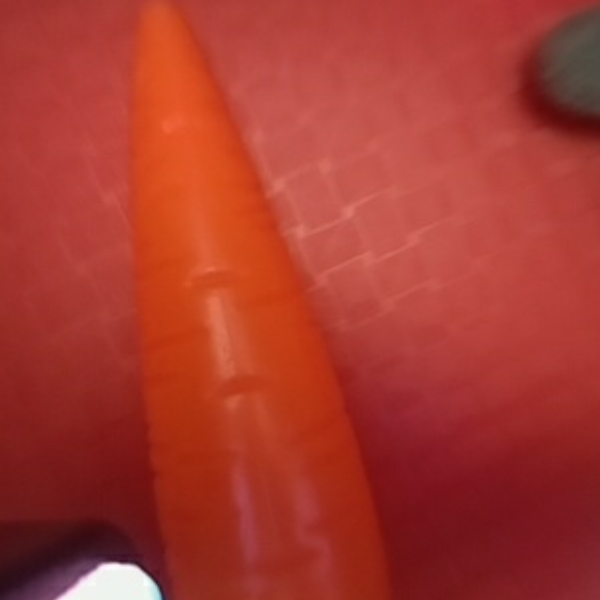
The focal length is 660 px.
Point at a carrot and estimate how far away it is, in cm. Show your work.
Position in the image: (240, 415)
Endpoints: (146, 418), (339, 387)
Span in pixels = √((339 - 146)² + (418 - 387)²) = 195 px
Real span ≈ 2.5 cm
Depth = focal length · real span / span in pixels = 660 · 2.5 / 195 = 8.5 cm
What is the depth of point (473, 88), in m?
0.114
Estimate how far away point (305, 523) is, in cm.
8.0
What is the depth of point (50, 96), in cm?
10.2
